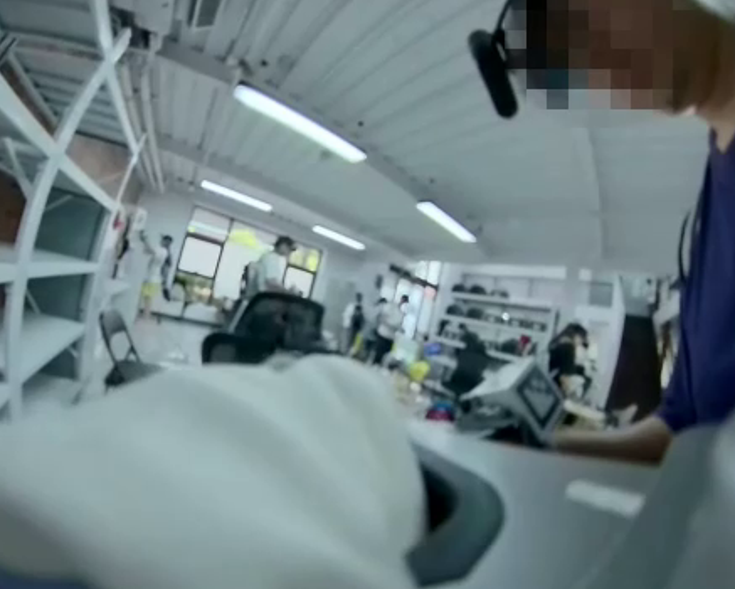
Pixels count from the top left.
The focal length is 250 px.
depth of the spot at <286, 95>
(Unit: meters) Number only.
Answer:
1.85
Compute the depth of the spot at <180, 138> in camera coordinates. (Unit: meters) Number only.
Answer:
2.62
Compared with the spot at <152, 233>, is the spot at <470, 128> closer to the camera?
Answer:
Yes
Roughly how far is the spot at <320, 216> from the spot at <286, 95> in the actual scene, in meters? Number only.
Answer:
2.28
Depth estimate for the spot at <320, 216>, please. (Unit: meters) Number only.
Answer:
4.07
